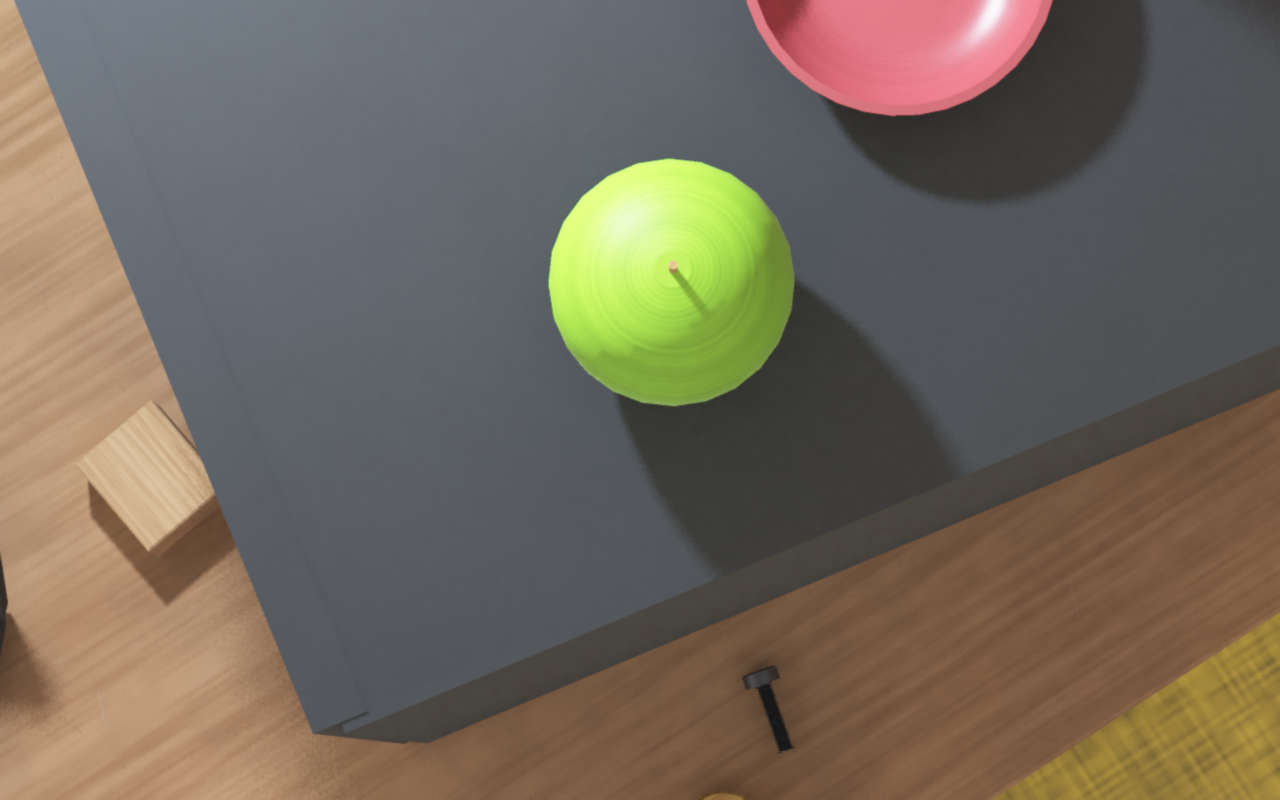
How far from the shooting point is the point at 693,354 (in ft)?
3.874

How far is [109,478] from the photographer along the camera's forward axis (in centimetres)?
169.4

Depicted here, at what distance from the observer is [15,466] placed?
1.734m

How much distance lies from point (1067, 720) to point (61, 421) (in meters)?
0.437

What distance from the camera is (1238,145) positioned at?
4.085 feet

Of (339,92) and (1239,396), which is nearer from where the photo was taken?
(339,92)

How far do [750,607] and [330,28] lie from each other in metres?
0.517

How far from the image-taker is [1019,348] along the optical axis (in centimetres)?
124.0

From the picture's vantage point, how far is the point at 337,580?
1233 mm

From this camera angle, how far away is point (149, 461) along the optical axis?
5.561ft

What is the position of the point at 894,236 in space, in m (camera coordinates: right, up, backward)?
(0.076, 0.049, -1.243)

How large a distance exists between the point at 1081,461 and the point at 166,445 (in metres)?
0.376

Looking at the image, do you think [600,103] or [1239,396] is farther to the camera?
[1239,396]

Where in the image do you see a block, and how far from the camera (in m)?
(151, 478), 1.694 m

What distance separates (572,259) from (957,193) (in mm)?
129

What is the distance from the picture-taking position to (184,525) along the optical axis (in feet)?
5.593

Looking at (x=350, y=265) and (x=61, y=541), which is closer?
(x=350, y=265)

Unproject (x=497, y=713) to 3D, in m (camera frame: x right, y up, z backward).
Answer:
(-0.059, -0.129, -1.712)
